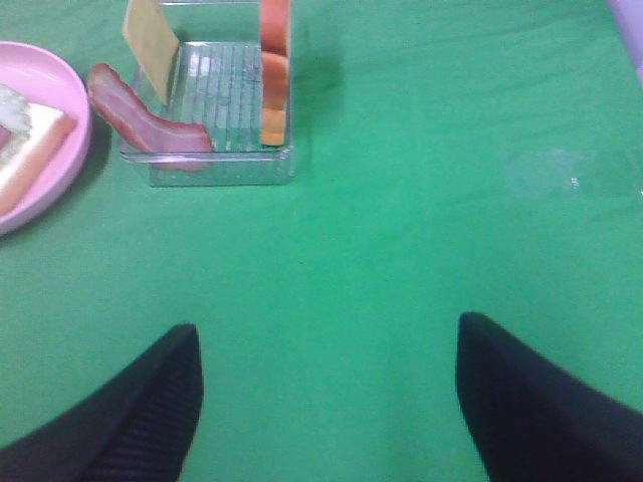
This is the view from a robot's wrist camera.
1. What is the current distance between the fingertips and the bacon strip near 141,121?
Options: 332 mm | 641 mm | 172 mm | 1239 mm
332 mm
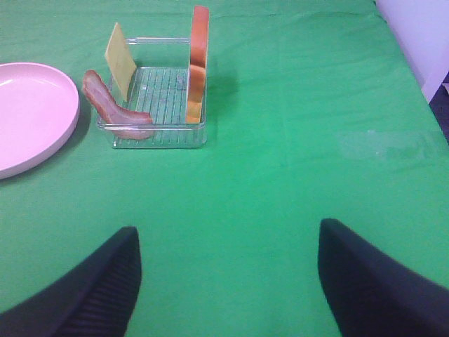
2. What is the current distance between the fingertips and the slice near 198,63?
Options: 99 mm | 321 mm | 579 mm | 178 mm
321 mm
